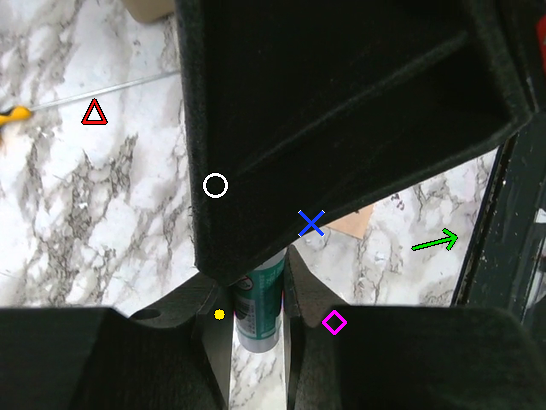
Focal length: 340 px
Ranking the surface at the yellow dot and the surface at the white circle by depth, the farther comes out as the surface at the yellow dot.
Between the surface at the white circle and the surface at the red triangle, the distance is 0.350 m.
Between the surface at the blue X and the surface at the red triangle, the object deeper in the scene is the surface at the red triangle.
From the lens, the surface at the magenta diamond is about 0.039 m away.
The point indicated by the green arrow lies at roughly 0.361 m from the camera.
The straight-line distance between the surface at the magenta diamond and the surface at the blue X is 0.044 m.
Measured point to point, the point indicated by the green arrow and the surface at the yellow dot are 0.338 m apart.
